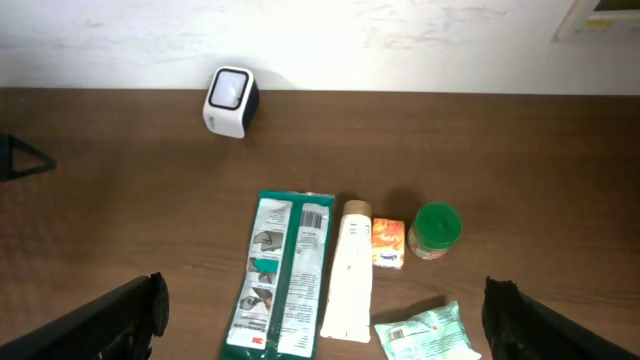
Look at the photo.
How wide is the green container seen at [436, 226] where the fingers would close on it?
[A] 5.7 in
[B] 3.7 in
[C] 1.6 in
[D] 2.4 in
[D]

Longest visible extent of the green container seen at [436, 226]?
[A] 2.0 in
[B] 6.7 in
[C] 3.6 in
[D] 12.2 in
[C]

What's the range from the camera to the green container seen at [436, 226]?
[A] 18.6 in
[B] 28.5 in
[A]

